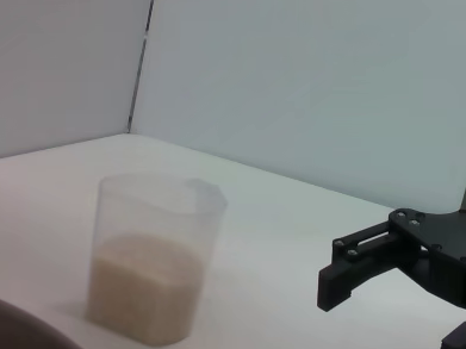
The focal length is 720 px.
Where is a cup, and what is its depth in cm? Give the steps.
Position in the image: (150, 256)
Opposite edges: (144, 343), (165, 175)
Size in the image = sqrt((165 - 144)**2 + (343 - 175)**2) = 169 px
True size ~ 9.2 cm
Distance from the camera = focal length * true size / size in the image = 720 * 9.2 / 169 = 39.2 cm
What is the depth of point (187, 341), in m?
0.407
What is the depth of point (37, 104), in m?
0.683
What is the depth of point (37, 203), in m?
0.565
